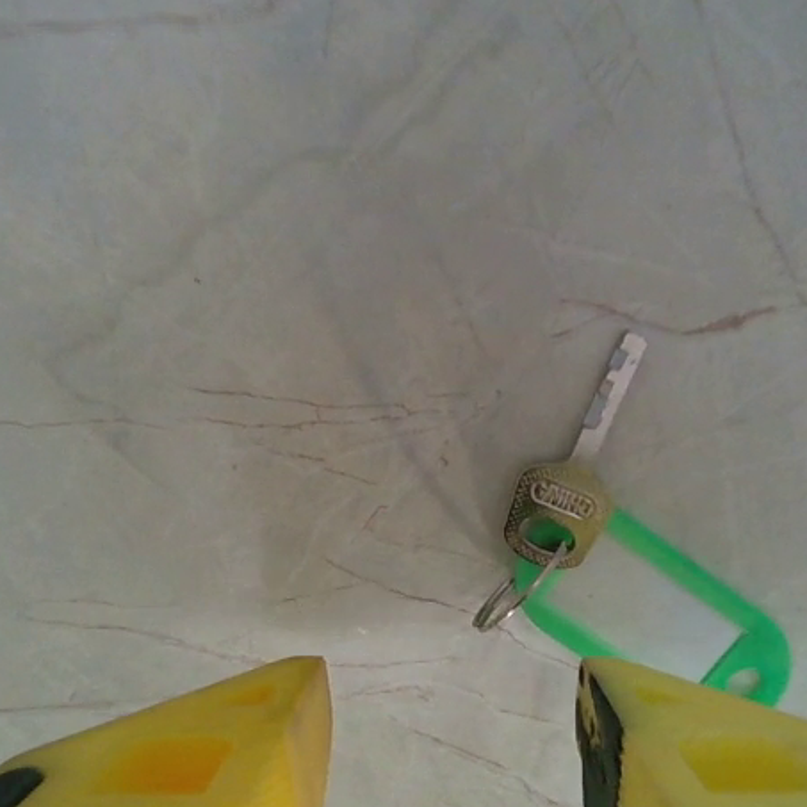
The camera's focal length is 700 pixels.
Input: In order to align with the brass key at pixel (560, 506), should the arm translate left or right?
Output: right
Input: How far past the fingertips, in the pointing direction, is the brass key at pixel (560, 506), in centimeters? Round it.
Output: 2
